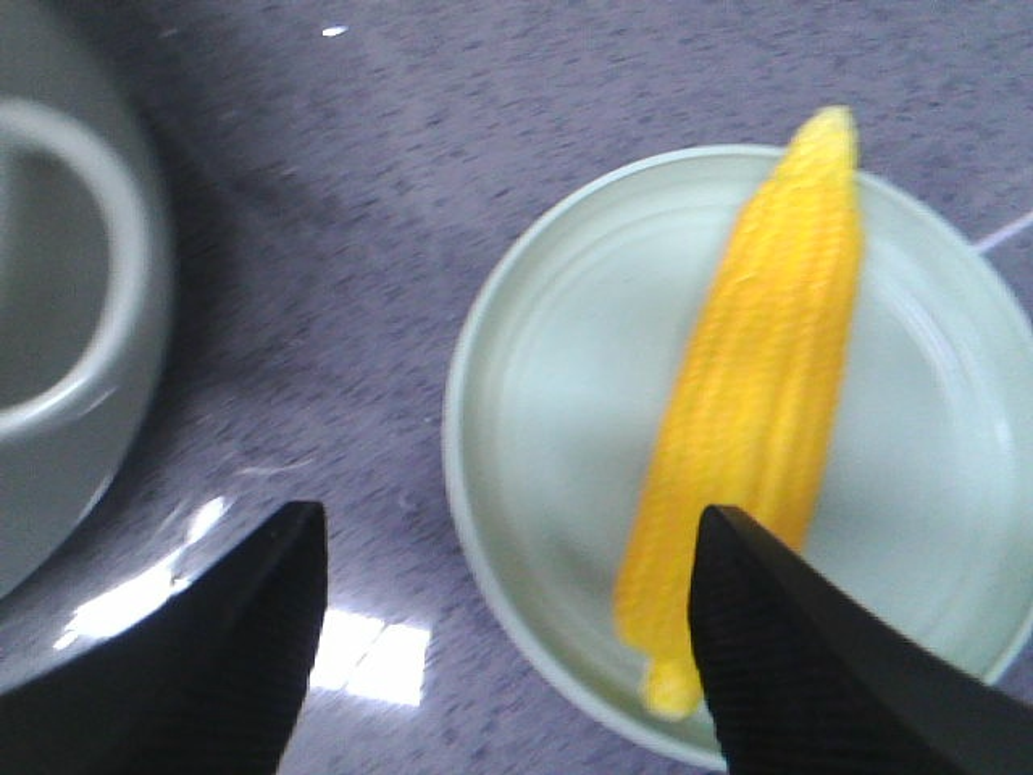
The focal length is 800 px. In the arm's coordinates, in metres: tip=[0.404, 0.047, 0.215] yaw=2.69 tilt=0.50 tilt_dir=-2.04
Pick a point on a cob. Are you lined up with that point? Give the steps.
Cob: pixel (759, 388)
Where the gripper would land: (503, 511)
Offset right in the image ~ 0.072 m
Offset up in the image ~ 0.037 m
Image right, in the arm's axes = (cos(yaw), sin(yaw)) = (cos(2.69), sin(2.69)) = (-0.900, 0.436)
Image up, in the arm's axes = (-sin(yaw), cos(yaw)) = (-0.436, -0.900)
Move = offset right * image right + offset up * image up = 0.072 * (-0.900, 0.436) + 0.037 * (-0.436, -0.900) = (-0.081, -0.002) m
Target = tip + move = (0.404, 0.047) + (-0.081, -0.002) = (0.323, 0.045) m
Distance to move = sqrt((-0.081)**2 + (-0.002)**2) = 0.081 m
Lined up (within 0.02 m)? 0.081 >= 0.02, so no
